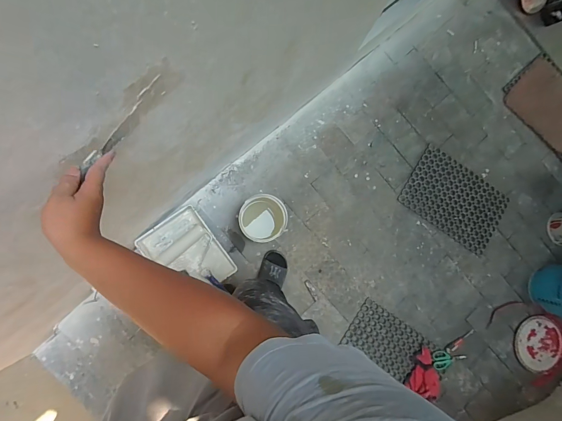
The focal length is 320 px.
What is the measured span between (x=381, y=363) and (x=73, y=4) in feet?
5.343

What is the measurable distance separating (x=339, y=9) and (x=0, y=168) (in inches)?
40.56

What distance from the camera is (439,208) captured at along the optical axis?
161.2 cm

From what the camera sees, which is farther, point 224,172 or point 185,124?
point 224,172

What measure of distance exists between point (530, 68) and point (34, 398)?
3.389 meters

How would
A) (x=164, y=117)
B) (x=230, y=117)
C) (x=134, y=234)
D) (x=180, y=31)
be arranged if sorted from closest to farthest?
(x=180, y=31) → (x=164, y=117) → (x=230, y=117) → (x=134, y=234)

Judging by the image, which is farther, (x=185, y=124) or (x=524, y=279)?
(x=524, y=279)

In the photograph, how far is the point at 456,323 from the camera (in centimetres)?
157.1

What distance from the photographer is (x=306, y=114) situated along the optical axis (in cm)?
150.5

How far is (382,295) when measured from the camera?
154.0 centimetres

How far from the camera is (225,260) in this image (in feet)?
4.530

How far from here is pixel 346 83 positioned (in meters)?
1.584

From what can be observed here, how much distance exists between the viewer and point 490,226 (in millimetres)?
1651

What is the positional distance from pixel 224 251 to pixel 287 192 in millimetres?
396

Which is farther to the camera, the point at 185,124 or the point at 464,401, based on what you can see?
the point at 464,401

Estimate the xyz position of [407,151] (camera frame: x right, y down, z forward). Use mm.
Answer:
(648, -302, 1611)

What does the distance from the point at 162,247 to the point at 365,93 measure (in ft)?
4.016

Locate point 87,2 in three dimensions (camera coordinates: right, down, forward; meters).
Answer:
(-0.184, -0.199, 0.301)

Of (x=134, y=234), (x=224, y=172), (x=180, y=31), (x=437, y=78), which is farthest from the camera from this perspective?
(x=437, y=78)

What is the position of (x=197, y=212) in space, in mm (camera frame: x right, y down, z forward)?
(-369, 10, 1399)

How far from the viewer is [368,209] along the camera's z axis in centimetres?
152.7

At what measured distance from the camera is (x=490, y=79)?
1672mm

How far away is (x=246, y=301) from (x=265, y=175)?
2.629ft
